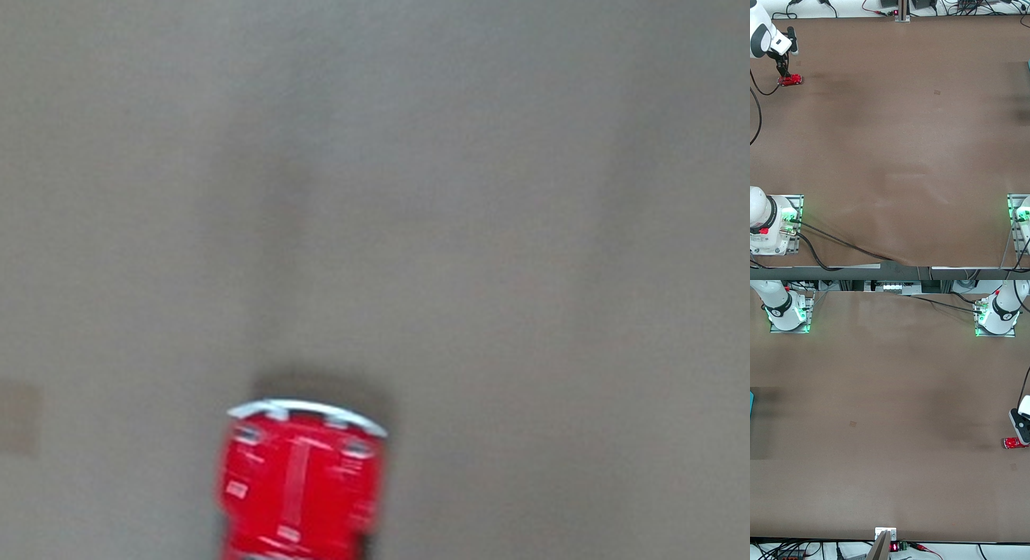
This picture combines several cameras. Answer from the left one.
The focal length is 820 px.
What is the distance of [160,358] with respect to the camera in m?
0.249

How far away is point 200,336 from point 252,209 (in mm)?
42

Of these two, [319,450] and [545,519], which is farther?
[545,519]

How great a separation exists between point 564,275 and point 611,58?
0.210 feet

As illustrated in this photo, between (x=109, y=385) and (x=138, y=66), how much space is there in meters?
0.097

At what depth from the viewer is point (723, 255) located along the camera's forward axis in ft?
0.817

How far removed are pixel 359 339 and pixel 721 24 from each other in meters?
0.139

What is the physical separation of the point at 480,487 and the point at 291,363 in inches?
2.74

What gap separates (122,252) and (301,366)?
65mm

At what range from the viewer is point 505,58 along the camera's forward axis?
24.5 centimetres

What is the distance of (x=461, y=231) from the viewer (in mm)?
248

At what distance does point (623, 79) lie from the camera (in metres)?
0.246

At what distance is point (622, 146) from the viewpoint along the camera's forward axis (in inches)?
9.72

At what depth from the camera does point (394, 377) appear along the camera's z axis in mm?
250

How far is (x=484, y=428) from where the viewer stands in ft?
0.824

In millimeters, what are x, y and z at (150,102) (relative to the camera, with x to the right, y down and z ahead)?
(-66, -52, 244)

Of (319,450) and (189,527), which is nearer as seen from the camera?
(319,450)

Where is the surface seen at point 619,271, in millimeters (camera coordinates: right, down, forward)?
(73, -2, 249)

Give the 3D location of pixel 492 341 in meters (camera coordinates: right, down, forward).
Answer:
(0.035, 0.019, 0.250)

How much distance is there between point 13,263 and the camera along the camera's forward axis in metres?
0.246

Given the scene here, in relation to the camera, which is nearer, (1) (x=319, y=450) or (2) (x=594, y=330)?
(1) (x=319, y=450)
